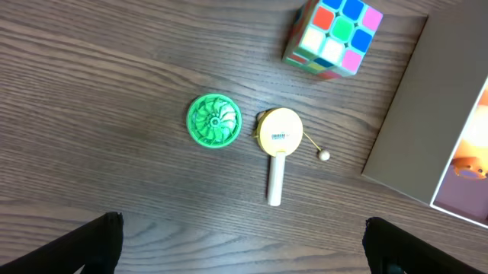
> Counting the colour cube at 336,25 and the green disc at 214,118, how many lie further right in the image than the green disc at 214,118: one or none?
one
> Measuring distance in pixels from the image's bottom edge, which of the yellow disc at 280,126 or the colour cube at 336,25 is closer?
the yellow disc
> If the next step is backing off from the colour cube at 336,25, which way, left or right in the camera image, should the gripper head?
left
